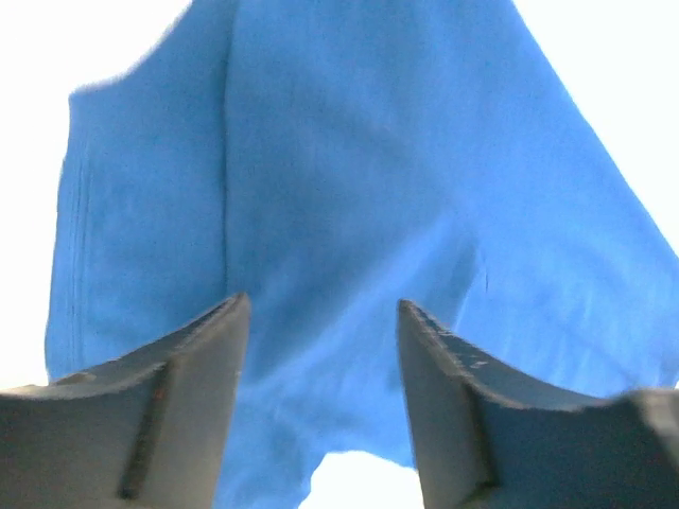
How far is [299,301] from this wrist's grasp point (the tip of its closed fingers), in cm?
10.4

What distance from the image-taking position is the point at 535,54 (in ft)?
0.731

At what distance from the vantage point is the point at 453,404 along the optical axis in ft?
0.244

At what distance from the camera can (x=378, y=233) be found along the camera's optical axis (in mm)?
247

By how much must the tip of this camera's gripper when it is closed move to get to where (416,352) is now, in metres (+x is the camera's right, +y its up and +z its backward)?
(0.027, -0.008, 0.040)

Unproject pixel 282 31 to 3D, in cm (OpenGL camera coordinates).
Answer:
(-2.4, 9.7, -17.7)

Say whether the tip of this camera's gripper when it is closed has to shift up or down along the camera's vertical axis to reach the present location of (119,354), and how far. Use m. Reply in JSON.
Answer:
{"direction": "down", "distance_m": 0.036}

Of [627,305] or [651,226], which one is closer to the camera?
[651,226]

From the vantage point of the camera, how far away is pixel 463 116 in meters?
0.227

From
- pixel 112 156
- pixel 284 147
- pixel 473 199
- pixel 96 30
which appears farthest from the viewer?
pixel 473 199

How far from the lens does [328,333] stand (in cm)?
27.1

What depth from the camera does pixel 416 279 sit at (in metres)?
0.275

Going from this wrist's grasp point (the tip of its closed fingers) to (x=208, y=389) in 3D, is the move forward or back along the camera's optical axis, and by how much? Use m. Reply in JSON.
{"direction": "back", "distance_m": 0.044}

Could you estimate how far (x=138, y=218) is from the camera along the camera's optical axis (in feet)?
0.642

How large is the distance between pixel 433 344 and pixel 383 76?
149 millimetres

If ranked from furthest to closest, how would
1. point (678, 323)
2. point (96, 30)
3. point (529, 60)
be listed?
point (678, 323) > point (529, 60) > point (96, 30)

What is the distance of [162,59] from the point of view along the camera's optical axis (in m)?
0.168

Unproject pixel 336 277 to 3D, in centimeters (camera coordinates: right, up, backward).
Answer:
(-0.1, -1.2, -25.2)

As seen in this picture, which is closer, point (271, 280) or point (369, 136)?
point (369, 136)

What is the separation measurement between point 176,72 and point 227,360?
123 mm

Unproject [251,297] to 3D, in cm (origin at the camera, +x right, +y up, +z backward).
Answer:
(-4.9, -2.3, -23.7)

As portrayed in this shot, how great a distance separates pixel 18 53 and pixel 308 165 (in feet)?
0.400

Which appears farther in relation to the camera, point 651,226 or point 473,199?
point 651,226

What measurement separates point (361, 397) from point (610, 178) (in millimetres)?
239

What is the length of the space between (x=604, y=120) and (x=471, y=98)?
0.106 metres

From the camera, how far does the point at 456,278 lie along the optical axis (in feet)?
0.944

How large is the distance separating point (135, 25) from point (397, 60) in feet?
0.377
